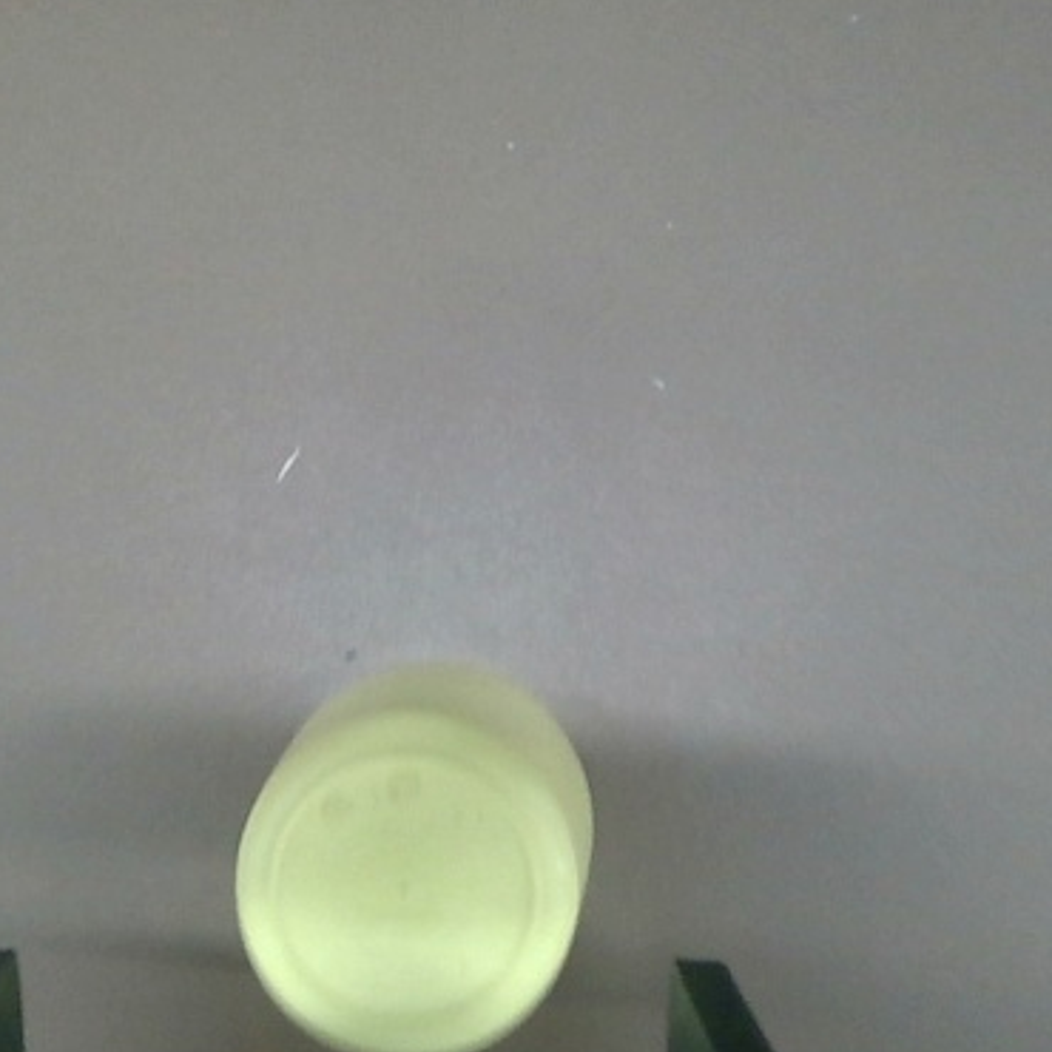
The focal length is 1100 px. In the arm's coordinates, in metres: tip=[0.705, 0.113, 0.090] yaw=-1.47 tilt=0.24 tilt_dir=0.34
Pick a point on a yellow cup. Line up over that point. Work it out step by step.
Yellow cup: pixel (413, 862)
Where the gripper would land: (362, 973)
Gap right in the picture ≈ 0.009 m
Gap up in the picture ≈ 0.017 m
Picture right, in the arm's axes = (cos(yaw), sin(yaw)) = (cos(-1.47), sin(-1.47)) = (0.101, -0.995)
Picture up, in the arm's axes = (-sin(yaw), cos(yaw)) = (0.995, 0.101)
Move = gap right × picture right + gap up × picture up = 0.009 × (0.101, -0.995) + 0.017 × (0.995, 0.101) = (0.018, -0.007) m
Goal = tip + move = (0.705, 0.113) + (0.018, -0.007) = (0.723, 0.106) m
Distance to move = √(0.018² + (-0.007)²) = 0.019 m
Lined up before the move (within 0.02 m)? 0.019 < 0.02, so yes
